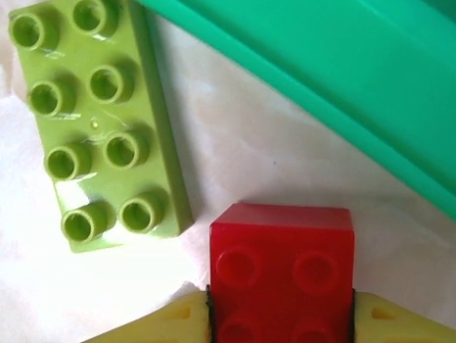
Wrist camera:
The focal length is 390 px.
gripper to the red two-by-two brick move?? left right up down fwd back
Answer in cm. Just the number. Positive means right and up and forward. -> [0.0, 2.0, -0.5]
